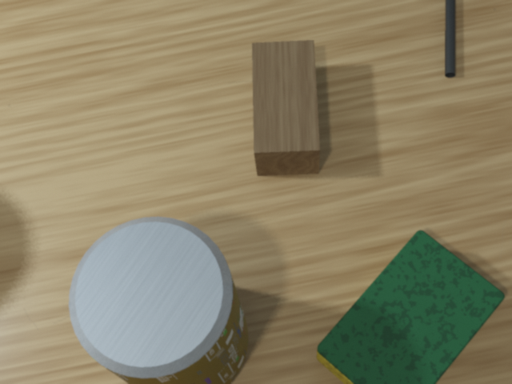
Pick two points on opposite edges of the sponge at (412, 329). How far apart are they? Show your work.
True span ≈ 5.8 cm
Opposite edges: (365, 290), (453, 362)
Span in pixels = √((453 − 365)² + (362 − 290)²) = 114 px
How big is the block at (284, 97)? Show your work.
True span ≈ 8.2 cm
Opposite edges: (282, 41), (287, 174)
Span in pixels = √((287 − 282)² + (174 − 41)²) = 133 px
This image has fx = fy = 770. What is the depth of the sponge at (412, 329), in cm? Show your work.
Depth = focal length × true span / span in pixels = 770 × 5.8 / 114 = 39.2 cm
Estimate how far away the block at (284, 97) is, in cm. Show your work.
Depth = focal length × true span / span in pixels = 770 × 8.2 / 133 = 47.5 cm
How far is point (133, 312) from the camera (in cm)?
33.7
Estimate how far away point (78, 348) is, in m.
0.443
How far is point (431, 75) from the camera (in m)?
0.497
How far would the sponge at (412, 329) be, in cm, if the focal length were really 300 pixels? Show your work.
Depth = focal length × true span / span in pixels = 300 × 5.8 / 114 = 15.3 cm
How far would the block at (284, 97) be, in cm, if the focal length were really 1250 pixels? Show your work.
Depth = focal length × true span / span in pixels = 1250 × 8.2 / 133 = 77.1 cm
